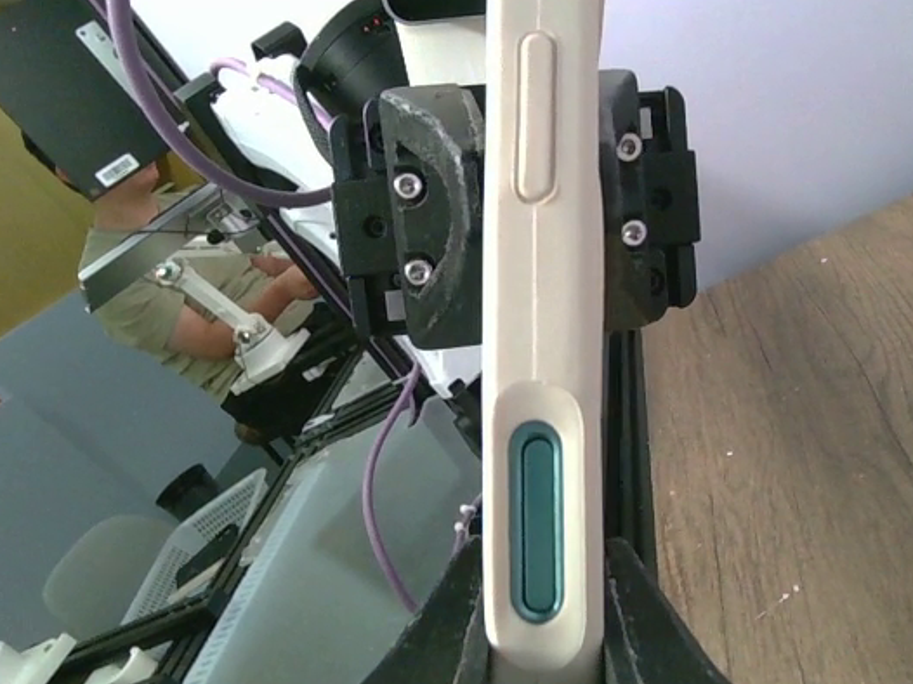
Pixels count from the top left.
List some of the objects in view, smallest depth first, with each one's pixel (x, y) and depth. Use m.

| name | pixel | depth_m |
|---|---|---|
| gray chair | [91, 591] | 1.364 |
| white plastic basket | [236, 504] | 1.396 |

